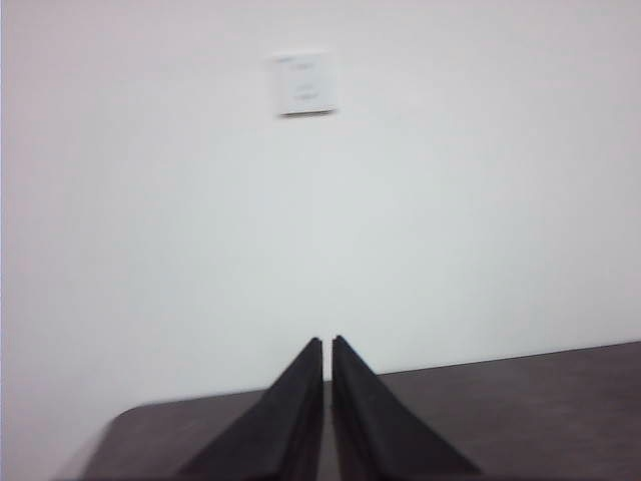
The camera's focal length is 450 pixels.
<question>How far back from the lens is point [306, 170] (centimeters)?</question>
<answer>~74.7 cm</answer>
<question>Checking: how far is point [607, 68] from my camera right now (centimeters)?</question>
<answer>~79.3 cm</answer>
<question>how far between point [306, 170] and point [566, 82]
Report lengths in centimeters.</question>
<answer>~47.2 cm</answer>
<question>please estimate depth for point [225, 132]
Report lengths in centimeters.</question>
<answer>~72.3 cm</answer>
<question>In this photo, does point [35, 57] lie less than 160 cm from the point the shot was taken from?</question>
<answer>yes</answer>
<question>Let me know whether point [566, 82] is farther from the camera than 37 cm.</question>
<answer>yes</answer>
